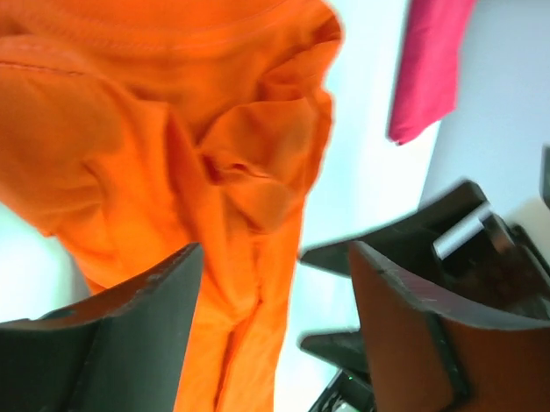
Is pixel [482, 61] more remote from the camera than pixel [465, 253]? Write 1 for yes and 0 for no.
1
I'd like the distance from the camera to pixel [388, 10].
36.3 cm.
From the camera's point of view, is pixel [284, 285] or pixel [237, 308] farther away?
Pixel [284, 285].
How far into the scene is pixel [210, 10], counting from the camera?
18.3 cm.
Depth of pixel [51, 71] from the viewer?
13.1 cm.
Taking depth into account, what's the distance between pixel [388, 10] and pixel [237, 308]?
34.0 cm.
